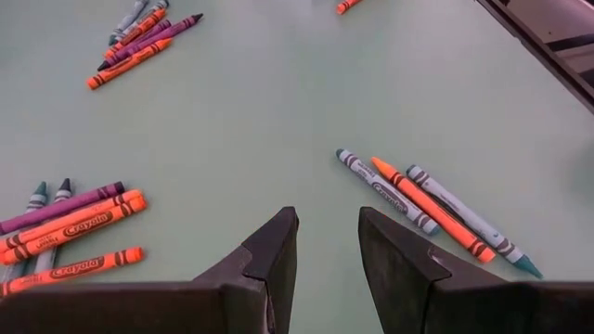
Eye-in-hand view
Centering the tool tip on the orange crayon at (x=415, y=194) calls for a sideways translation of six centimetres to the right.
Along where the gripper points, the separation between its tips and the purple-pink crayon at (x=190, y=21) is twenty-seven centimetres.
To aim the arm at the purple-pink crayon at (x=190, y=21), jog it thirteen centimetres to the left and ten centimetres up.
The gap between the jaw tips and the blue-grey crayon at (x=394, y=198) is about ten centimetres.
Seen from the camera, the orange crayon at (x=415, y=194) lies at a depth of nineteen centimetres.
